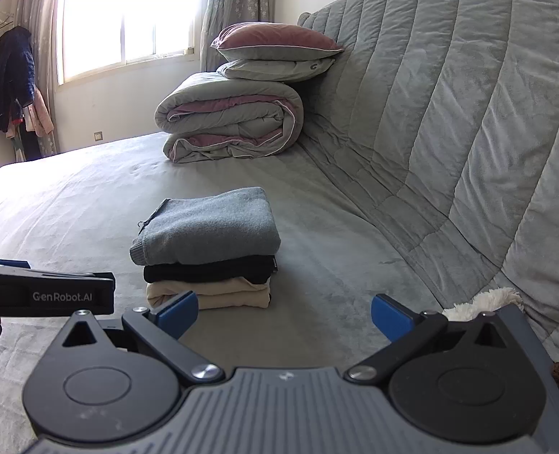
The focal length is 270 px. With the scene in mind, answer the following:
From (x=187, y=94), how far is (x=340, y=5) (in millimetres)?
735

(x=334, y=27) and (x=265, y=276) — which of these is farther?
(x=334, y=27)

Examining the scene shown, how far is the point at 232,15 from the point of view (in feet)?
5.57

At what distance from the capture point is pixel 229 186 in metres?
0.63

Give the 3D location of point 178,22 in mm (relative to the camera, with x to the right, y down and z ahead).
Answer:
(-922, -1845, 1777)

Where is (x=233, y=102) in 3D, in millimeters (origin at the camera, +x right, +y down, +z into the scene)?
(-144, -389, 772)

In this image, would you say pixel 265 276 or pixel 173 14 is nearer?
pixel 265 276

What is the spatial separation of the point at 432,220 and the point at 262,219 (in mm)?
339

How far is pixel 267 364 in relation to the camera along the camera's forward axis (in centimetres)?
25.3

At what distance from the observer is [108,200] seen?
22.55 inches

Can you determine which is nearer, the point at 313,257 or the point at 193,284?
the point at 193,284

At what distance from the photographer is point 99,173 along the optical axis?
743 mm

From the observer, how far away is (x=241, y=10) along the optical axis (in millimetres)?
1713

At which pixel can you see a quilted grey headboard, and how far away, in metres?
(462, 117), 0.421 metres

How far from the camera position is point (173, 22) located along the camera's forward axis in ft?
5.79

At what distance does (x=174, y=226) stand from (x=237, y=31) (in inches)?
28.77

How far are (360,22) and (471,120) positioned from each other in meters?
0.59

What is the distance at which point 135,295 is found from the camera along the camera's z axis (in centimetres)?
32.2
